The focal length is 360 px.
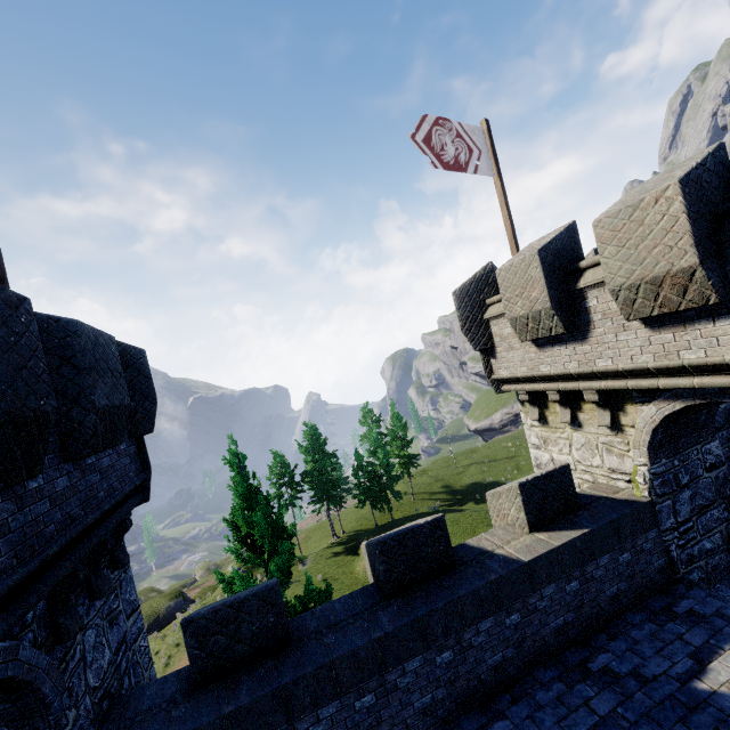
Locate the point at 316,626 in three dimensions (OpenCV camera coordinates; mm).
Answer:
(-774, 4180, 5828)

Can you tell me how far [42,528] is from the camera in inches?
155

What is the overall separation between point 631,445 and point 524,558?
135 inches

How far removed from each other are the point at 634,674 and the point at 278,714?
5344 millimetres

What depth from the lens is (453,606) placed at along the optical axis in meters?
5.72

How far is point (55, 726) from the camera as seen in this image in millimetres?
4086

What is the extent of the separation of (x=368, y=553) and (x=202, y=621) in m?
2.80

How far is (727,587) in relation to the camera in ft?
24.0

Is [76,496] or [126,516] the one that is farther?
[126,516]

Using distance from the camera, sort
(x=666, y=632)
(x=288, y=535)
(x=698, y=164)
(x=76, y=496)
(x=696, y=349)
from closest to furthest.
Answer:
1. (x=76, y=496)
2. (x=698, y=164)
3. (x=696, y=349)
4. (x=666, y=632)
5. (x=288, y=535)

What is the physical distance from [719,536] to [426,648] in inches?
270

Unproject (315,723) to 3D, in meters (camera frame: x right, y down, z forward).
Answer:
(-0.67, 4.88, 4.96)

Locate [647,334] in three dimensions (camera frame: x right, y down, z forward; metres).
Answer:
(4.87, -0.52, 6.30)

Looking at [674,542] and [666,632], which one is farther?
[674,542]

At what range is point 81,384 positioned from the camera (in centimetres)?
479

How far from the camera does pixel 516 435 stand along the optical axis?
66250 millimetres

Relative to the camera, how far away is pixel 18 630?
12.9 feet

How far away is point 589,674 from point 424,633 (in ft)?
9.11

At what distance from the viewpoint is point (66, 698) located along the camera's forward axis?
14.2 feet

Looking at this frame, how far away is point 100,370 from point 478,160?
32.0ft

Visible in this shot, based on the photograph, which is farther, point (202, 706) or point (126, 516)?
point (126, 516)

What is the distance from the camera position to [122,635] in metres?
6.16

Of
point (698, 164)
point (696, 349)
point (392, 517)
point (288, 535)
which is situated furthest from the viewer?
point (392, 517)
